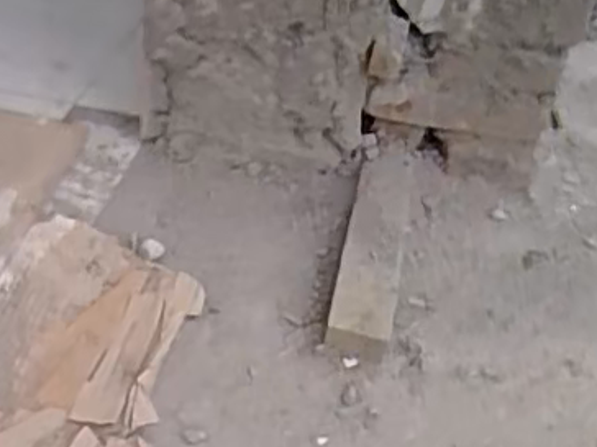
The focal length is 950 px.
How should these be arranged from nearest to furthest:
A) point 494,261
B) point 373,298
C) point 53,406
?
point 53,406
point 373,298
point 494,261

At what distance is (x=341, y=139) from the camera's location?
1071 mm

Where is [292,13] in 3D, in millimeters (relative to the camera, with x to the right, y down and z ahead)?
(-6, -213, 959)

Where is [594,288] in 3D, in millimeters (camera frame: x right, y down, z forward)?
(295, 66, 987)

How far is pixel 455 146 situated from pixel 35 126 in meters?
0.479

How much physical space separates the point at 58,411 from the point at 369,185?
1.441 feet

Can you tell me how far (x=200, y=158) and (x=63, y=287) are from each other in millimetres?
277

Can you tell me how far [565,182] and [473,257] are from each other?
7.11 inches

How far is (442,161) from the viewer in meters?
1.081

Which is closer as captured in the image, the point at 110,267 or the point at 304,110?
the point at 110,267

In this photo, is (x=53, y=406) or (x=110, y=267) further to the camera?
(x=110, y=267)

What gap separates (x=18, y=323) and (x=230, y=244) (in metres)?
0.248

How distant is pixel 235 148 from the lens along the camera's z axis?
3.502 feet

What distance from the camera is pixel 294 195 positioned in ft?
3.453

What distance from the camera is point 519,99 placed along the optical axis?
103.2 cm

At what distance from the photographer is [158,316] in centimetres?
84.9

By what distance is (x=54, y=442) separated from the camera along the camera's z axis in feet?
2.347

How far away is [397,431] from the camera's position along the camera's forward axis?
0.797 metres

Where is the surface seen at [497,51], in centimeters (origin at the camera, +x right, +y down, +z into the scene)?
(20.8, -18.2, 102.0)

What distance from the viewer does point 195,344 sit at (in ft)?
2.806

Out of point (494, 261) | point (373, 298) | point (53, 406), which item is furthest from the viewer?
point (494, 261)

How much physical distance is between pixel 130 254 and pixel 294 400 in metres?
0.226
